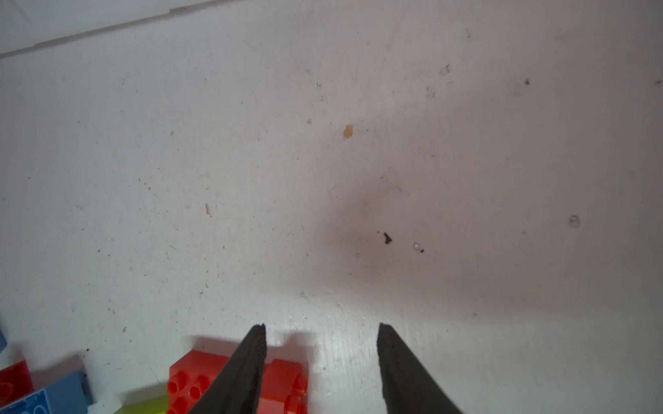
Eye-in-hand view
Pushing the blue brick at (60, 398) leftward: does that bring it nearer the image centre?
no

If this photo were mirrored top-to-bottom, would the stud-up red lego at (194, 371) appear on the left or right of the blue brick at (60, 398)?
right

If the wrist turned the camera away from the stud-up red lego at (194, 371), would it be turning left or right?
right

